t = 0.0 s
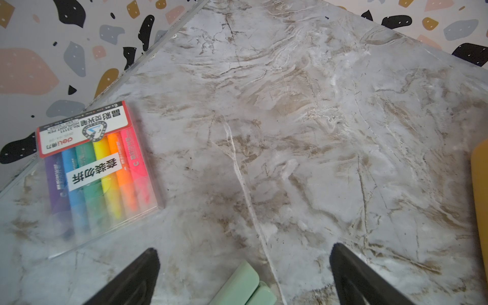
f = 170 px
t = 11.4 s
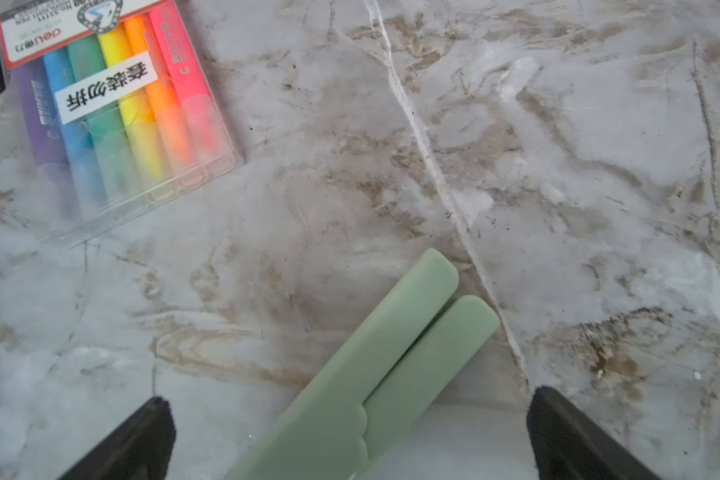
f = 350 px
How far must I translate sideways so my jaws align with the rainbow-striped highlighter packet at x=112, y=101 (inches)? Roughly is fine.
5 in to the left
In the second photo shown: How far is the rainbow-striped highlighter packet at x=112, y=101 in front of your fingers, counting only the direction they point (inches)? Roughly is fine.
~5 in
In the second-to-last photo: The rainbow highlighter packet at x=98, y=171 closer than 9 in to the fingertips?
yes
